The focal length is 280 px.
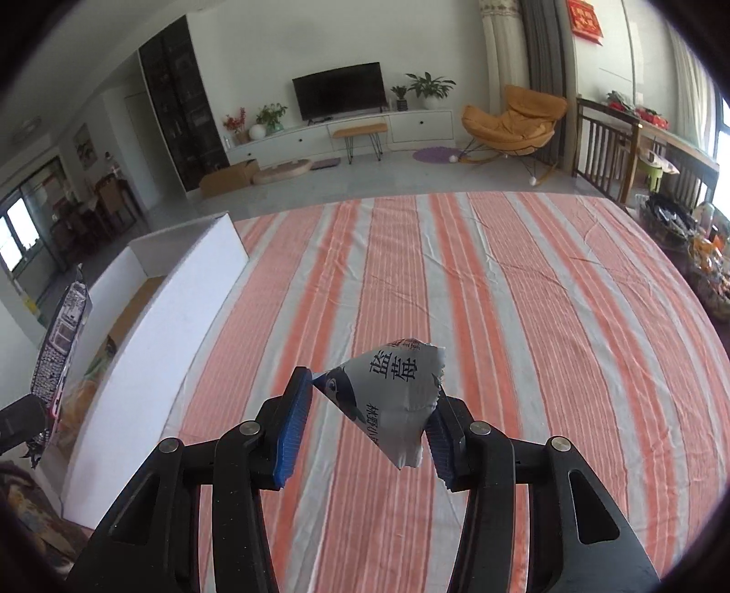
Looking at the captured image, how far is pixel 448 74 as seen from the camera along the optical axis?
1938 mm

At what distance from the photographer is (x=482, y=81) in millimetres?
1904

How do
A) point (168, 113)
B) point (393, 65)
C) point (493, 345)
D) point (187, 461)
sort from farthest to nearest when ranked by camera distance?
point (168, 113), point (393, 65), point (493, 345), point (187, 461)

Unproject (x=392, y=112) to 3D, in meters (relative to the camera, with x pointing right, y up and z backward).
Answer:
(0.295, 1.774, -2.197)

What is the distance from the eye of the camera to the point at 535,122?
1.374 metres

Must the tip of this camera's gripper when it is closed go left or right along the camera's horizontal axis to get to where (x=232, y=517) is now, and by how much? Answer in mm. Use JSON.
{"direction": "left", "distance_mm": 29}

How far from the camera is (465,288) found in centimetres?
31.9

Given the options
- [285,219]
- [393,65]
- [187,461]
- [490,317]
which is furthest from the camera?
[393,65]

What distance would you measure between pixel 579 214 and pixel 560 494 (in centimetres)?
55.8

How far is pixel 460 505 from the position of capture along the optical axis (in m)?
0.160

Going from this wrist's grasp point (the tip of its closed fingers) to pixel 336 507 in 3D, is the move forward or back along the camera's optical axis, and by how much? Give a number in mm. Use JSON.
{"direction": "forward", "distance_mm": 46}

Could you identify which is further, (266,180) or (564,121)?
(266,180)

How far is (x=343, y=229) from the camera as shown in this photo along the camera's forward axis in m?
0.463

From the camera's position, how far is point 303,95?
223.3cm

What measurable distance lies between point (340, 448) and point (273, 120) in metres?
3.137

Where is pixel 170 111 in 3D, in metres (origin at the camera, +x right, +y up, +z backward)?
(-2.239, 2.256, -2.163)

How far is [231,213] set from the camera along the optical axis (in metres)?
2.163

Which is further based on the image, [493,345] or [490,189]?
[490,189]

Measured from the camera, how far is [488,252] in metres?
0.359

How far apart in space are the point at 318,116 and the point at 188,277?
2.781m

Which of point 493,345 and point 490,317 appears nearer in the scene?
point 493,345

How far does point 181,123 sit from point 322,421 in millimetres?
3662

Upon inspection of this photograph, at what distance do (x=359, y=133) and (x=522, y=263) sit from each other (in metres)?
2.398

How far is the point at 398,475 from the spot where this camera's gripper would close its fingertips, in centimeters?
11.8

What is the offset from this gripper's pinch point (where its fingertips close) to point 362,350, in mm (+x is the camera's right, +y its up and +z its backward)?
(1, -12, -153)

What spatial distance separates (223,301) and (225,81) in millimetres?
3209

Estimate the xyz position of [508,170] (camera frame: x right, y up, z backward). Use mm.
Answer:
(1164, 1035, -1822)
